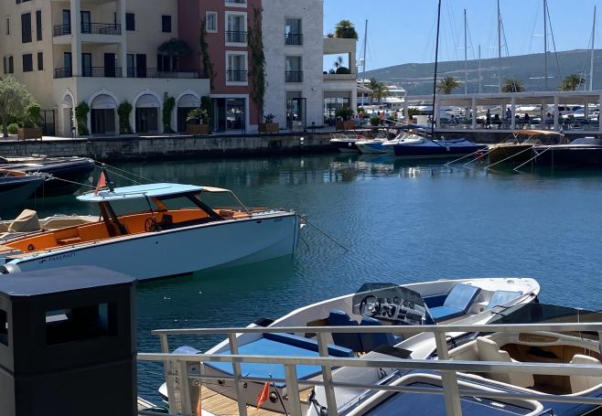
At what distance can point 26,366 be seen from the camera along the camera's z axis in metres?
3.80

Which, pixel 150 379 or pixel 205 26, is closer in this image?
pixel 150 379

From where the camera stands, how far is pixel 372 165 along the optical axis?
5843 centimetres

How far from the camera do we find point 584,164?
61341 millimetres

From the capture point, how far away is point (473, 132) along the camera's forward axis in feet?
241

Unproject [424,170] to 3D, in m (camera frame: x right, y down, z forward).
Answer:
(7.46, -2.31, 57.11)

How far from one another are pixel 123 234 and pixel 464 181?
1281 inches

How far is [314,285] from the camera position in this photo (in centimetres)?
2123

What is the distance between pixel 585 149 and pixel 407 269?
40457mm

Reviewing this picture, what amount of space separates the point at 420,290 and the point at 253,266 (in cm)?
738

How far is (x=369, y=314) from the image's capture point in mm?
13875

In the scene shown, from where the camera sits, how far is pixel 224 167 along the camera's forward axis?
2136 inches

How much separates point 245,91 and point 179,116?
578cm

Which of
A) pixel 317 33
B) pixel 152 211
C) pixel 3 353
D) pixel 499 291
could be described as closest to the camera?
pixel 3 353

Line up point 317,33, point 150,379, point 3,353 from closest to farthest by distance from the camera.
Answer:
point 3,353
point 150,379
point 317,33

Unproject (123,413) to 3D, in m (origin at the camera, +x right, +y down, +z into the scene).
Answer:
(-0.81, 0.94, 4.12)

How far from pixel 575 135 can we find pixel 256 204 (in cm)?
3739

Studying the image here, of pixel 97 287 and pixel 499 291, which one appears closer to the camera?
pixel 97 287

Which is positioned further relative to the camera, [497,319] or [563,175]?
[563,175]

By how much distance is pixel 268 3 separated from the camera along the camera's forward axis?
66974 mm

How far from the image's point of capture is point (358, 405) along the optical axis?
9.64m

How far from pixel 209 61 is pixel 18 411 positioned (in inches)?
2387

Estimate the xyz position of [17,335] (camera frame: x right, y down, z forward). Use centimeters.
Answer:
(-119, 54, 377)
